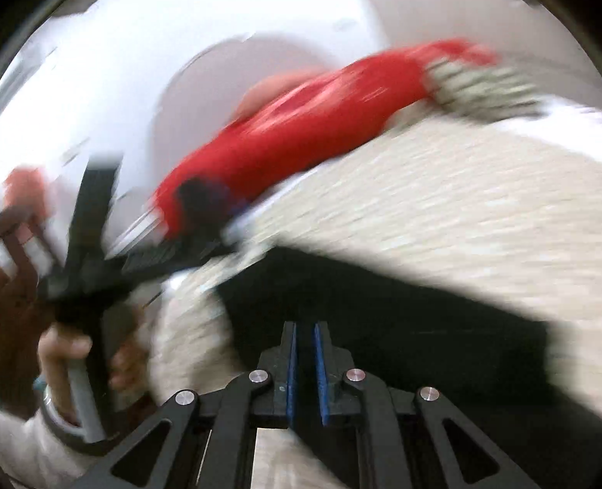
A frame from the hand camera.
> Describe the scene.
A dark gripper with blue-edged jaws points toward a black cloth lying on a textured beige surface. Behind it are a bunched red cloth and a grey-green textured item, and on the left a hand holds another dark device. Much of the view is blurred.
> What is the distance between the point at x=357, y=139 and the point seen at x=415, y=323, measured point to point?
0.456 metres
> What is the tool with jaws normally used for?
Gripping and picking things up
> How far from the camera would you say the point seen at x=415, y=323 is?
0.131 metres
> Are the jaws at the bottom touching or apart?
Slightly apart
> Which of these is closer to the viewer: the point at x=384, y=177 or the point at x=356, y=323?
the point at x=356, y=323
